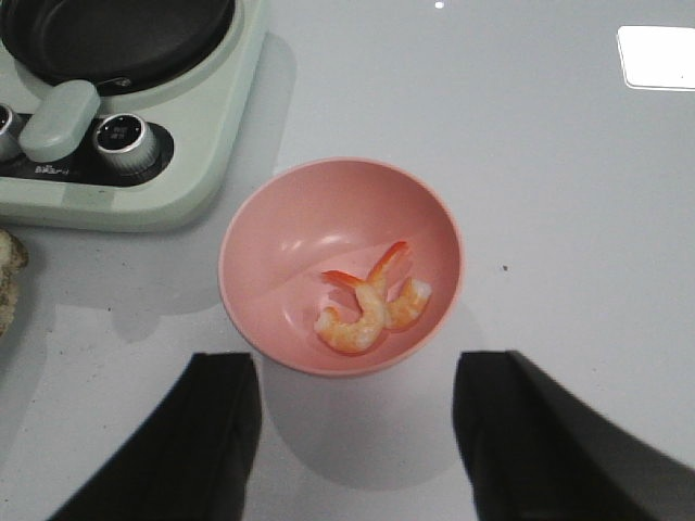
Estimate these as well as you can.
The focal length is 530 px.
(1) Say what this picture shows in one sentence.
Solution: A pink bowl with shrimp in it sits on a pale grey surface, near a light green cooking appliance with a black pan.
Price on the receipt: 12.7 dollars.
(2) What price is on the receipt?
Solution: 12.7 dollars
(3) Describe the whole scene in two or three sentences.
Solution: A pink bowl holding shrimp stands on a pale grey tabletop, with two dark gripper fingers reaching in from the bottom of the view. At the top left is a light green appliance with silver knobs and a black pan on it. Part of a rough, beige object shows at the left edge, and a bright white rectangle is at the top right.
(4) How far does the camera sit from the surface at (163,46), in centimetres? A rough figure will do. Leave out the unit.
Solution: 38
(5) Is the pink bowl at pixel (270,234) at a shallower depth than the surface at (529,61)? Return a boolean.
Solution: true
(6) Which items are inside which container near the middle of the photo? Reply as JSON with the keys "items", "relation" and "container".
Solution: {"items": "shrimp", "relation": "in", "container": "pink bowl"}
